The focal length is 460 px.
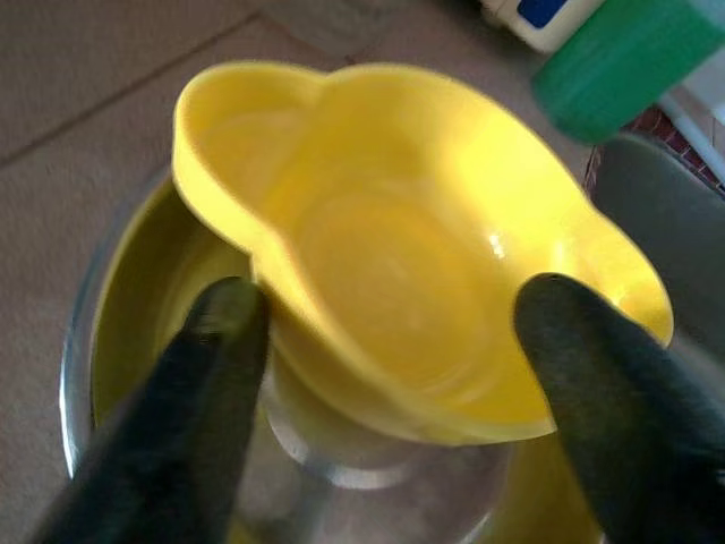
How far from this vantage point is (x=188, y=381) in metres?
0.06

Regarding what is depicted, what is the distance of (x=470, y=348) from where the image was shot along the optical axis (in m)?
0.14

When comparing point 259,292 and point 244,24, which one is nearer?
point 259,292

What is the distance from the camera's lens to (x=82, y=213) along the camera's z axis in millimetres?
137

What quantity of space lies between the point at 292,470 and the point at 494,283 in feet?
0.29

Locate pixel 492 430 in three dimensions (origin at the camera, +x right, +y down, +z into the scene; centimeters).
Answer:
(2.9, 3.4, 9.9)

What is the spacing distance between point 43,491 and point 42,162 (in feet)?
0.31

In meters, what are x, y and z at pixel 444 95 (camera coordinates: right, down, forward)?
(0.026, -0.058, 0.145)

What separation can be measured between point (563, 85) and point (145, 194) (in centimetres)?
23.7

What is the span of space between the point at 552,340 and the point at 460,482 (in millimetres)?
94

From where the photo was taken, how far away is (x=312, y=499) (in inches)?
5.34

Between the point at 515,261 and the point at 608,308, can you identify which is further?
the point at 515,261

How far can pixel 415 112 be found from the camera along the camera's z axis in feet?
0.48

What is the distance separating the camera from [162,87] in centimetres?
16.9

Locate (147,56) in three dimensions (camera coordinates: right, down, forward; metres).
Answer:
(-0.082, -0.084, 0.171)

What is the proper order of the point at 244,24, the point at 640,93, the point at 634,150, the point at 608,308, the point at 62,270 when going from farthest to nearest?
the point at 634,150
the point at 640,93
the point at 244,24
the point at 62,270
the point at 608,308

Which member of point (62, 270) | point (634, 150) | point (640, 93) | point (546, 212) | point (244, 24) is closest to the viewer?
point (62, 270)

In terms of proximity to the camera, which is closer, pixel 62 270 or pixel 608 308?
pixel 608 308

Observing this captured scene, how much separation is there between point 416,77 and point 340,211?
48 mm

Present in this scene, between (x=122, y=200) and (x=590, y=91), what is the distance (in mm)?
246

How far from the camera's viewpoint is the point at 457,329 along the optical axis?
0.15 m

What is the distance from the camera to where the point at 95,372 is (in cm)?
11.9

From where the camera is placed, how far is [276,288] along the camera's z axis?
91 millimetres
